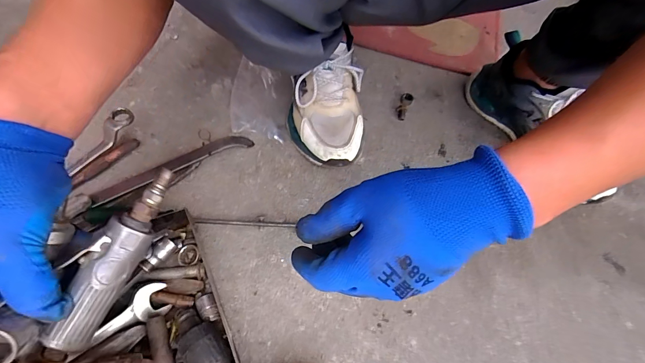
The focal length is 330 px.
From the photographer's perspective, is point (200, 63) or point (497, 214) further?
point (200, 63)

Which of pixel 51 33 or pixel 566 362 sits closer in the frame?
pixel 51 33

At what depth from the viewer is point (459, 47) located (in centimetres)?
60.0

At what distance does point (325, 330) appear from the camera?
0.353m

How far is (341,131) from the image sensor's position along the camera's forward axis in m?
0.441

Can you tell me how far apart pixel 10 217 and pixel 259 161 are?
0.288 meters

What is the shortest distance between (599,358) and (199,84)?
0.618 meters

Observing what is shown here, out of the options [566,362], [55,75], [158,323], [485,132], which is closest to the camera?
[55,75]

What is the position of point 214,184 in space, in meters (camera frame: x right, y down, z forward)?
(-0.143, 0.004, 0.437)

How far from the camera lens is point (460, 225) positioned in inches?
7.52

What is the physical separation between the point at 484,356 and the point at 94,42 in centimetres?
45.5

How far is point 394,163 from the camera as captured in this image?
0.472m

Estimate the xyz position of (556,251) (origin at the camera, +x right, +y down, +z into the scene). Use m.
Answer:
(0.275, 0.082, 0.387)

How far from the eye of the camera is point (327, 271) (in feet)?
0.706

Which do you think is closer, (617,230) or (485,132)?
(617,230)

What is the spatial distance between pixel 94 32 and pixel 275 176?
0.252 meters

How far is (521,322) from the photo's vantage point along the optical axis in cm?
36.2

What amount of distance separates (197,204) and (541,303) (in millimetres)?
422

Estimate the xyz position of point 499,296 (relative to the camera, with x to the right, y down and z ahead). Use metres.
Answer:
(0.200, 0.131, 0.374)

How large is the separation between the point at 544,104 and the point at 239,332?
0.449 metres

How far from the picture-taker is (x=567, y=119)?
0.623 ft

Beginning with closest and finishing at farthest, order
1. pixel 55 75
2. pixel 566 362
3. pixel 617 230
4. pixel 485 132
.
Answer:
pixel 55 75 → pixel 566 362 → pixel 617 230 → pixel 485 132

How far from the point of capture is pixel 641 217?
414mm
